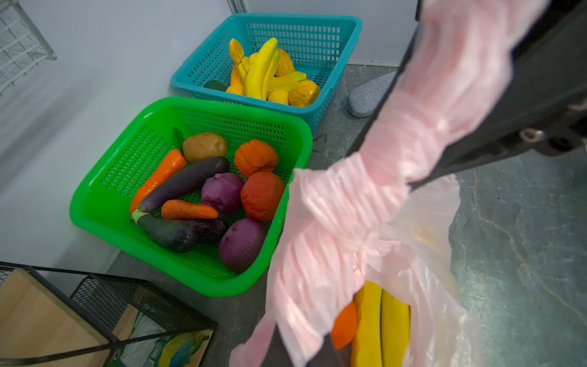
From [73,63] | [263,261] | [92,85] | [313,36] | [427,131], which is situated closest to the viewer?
[427,131]

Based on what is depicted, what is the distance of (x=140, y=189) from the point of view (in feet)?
1.315

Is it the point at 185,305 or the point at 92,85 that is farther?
the point at 92,85

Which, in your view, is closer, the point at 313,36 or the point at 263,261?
the point at 263,261

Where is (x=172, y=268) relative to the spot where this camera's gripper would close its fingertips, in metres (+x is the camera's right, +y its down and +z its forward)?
(-0.153, 0.050, 0.159)

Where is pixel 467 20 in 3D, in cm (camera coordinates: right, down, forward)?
(4.3, -3.8, 5.2)

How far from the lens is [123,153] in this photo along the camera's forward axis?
1.286 ft

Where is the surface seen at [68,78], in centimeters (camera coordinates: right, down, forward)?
(-35.2, -14.6, 31.7)

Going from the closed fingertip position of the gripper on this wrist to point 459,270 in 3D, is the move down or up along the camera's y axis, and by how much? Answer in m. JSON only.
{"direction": "down", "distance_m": 0.063}

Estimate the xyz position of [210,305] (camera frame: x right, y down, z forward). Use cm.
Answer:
(-13.5, 18.1, 31.8)

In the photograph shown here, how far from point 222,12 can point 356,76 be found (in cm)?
39.0

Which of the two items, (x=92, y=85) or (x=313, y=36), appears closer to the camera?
(x=92, y=85)

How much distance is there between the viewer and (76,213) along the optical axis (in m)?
0.327

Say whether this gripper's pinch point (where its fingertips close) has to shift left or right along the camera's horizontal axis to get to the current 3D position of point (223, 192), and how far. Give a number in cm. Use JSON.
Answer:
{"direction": "left", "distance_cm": 11.9}

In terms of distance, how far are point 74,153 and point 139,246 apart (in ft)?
0.692

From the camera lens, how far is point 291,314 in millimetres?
71

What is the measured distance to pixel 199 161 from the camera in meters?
0.408

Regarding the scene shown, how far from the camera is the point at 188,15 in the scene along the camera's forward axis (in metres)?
0.466

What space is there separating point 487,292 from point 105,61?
66.4 cm

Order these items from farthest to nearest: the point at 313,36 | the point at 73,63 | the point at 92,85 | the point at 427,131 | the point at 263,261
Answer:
the point at 313,36, the point at 92,85, the point at 73,63, the point at 263,261, the point at 427,131

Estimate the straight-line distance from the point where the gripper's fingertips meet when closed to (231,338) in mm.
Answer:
271

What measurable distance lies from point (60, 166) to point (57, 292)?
0.768ft

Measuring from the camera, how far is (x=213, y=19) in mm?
528

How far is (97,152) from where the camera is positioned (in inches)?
14.56

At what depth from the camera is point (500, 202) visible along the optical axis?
306 mm

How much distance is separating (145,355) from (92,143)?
332 millimetres

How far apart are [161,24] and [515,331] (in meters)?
0.728
